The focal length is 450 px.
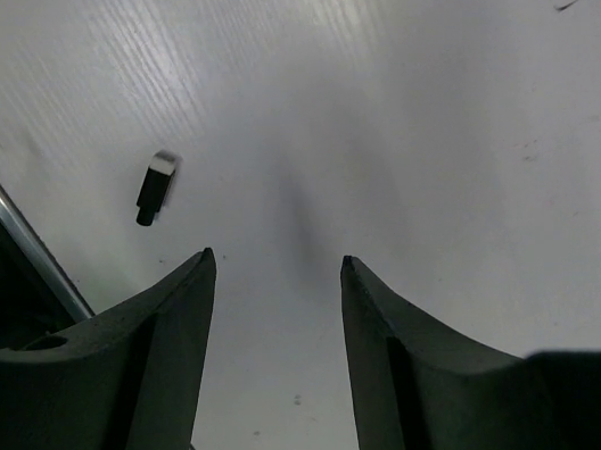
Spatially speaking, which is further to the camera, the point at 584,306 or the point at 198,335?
the point at 584,306

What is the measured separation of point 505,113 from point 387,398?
212 millimetres

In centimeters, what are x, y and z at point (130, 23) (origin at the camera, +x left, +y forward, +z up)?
(8.3, 21.2, 9.8)

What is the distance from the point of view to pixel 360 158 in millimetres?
246

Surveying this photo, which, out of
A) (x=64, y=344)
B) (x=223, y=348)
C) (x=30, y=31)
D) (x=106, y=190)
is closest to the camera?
(x=64, y=344)

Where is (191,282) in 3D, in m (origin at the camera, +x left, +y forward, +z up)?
(0.028, 0.117, -0.015)

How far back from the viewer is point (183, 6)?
0.690 ft

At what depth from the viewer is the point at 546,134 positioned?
247 millimetres

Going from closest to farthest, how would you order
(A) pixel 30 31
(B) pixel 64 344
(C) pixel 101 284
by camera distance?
(B) pixel 64 344
(A) pixel 30 31
(C) pixel 101 284

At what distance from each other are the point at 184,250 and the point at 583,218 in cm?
24.0

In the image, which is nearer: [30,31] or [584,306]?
[30,31]

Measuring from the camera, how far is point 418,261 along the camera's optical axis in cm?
27.3

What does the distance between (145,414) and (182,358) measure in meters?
0.026

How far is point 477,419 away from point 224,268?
22.8 cm

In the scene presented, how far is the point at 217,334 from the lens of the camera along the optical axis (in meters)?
0.284

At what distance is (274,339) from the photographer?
0.288 meters

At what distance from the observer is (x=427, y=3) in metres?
0.217

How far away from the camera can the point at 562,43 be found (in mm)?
229

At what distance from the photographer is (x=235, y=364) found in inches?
11.56

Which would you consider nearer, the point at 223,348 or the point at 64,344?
the point at 64,344

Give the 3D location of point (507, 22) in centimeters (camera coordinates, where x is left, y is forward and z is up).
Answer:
(-10.5, 22.3, 10.3)

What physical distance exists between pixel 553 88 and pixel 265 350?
9.01 inches

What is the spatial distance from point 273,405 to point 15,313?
0.171 meters
